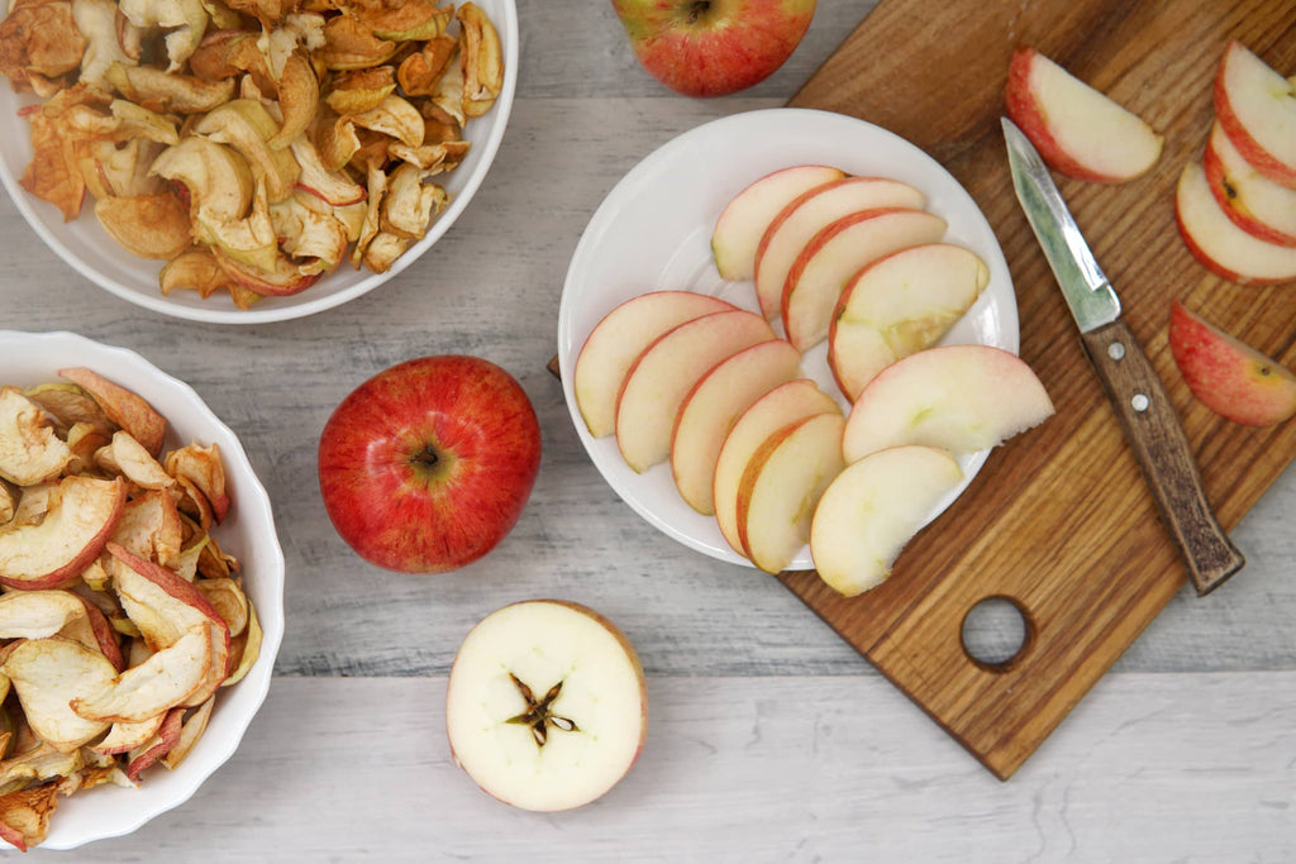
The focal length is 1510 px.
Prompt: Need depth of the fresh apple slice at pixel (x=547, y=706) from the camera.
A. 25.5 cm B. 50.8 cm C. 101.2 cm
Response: B

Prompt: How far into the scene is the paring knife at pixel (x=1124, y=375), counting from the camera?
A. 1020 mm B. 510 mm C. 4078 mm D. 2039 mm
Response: B

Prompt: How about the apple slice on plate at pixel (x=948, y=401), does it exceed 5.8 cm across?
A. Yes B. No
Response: B

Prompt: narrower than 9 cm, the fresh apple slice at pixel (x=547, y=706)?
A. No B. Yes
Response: B

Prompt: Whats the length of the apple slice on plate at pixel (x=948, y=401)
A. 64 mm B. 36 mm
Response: A

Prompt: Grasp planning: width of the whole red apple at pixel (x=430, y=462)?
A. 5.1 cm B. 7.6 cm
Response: B

